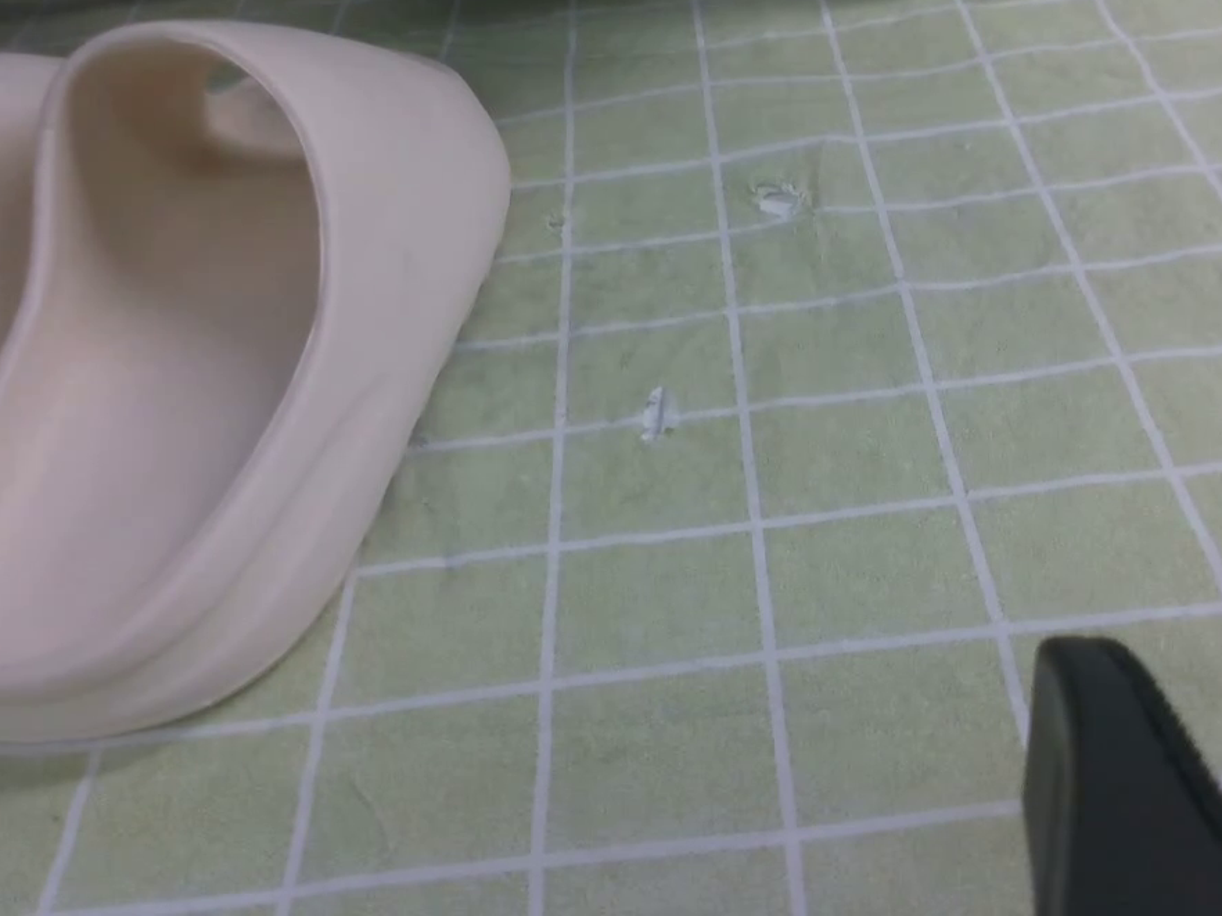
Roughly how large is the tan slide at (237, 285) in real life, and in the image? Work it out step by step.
Actual size ≈ 17.3 cm
Opposite edges: (97, 733), (316, 35)
Apparent size = sqrt((316 - 97)^2 + (733 - 35)^2) = 732 px
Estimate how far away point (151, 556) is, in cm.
29.0
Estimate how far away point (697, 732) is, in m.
0.254
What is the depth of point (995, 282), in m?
0.340
